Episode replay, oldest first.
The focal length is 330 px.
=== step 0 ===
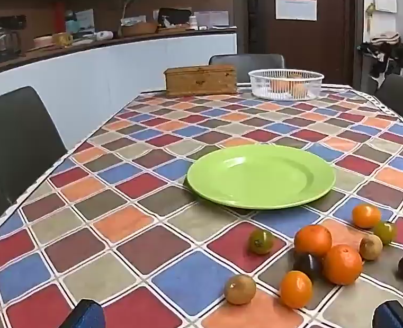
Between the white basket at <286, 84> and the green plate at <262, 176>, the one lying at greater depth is the white basket.
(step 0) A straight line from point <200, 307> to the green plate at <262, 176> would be 10.5 inches long.
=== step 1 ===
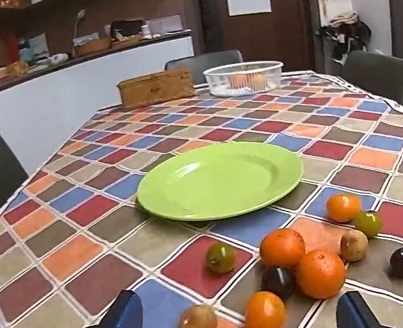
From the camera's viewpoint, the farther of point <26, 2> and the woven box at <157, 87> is point <26, 2>.
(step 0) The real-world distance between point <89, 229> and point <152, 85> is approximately 74.4 inches.
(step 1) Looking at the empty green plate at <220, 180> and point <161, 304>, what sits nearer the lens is point <161, 304>.
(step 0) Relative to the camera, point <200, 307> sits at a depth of 10.7 inches.
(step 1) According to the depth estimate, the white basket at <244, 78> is 37.8 inches from the camera.
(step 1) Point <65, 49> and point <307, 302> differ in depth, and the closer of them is point <307, 302>.
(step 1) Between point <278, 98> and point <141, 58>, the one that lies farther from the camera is point <141, 58>.
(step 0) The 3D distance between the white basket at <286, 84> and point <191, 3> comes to 62.0 inches.
